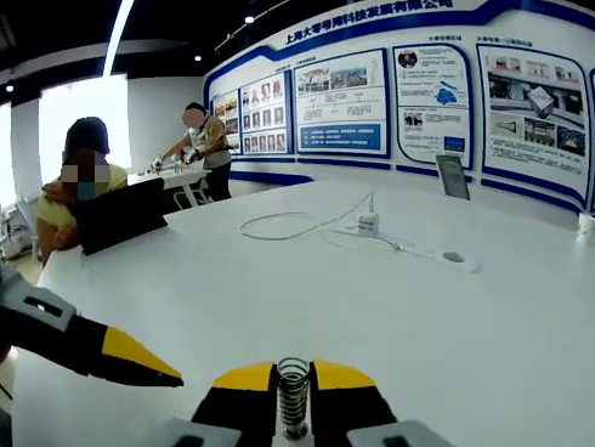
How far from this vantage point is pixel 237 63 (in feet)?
10.900

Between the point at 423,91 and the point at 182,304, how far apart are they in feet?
7.345

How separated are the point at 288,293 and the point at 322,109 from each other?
102.78 inches

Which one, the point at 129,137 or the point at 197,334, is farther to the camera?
the point at 129,137

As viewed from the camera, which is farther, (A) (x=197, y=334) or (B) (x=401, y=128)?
(B) (x=401, y=128)

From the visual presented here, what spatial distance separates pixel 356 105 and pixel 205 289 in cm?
239.9

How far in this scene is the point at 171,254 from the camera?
414 mm

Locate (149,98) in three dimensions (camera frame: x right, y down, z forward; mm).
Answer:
(-2627, -2298, 3652)

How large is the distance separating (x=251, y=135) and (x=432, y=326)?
3.667 metres

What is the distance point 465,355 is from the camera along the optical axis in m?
0.172

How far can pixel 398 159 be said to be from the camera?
2.106m

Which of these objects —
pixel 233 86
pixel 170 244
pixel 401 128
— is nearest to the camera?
pixel 170 244

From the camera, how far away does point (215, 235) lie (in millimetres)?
503

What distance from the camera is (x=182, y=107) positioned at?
13.496ft

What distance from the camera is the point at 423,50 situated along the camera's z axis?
159.2cm

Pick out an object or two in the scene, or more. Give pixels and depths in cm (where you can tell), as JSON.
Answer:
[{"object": "small metal spring", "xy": [292, 394], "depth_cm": 10.4}, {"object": "seated person", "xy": [84, 185]}]

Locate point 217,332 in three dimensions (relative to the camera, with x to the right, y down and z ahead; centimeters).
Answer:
(-7.9, 10.6, 22.6)

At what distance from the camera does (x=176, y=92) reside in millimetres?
3953
